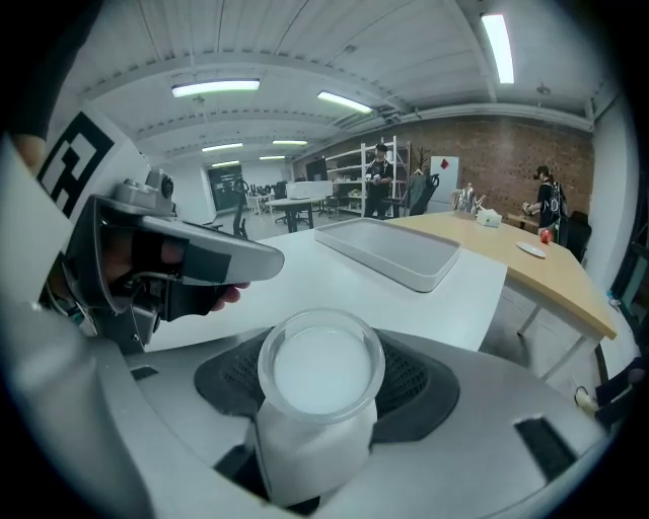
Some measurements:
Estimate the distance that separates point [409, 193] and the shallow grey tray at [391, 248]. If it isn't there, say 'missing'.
3.36 meters
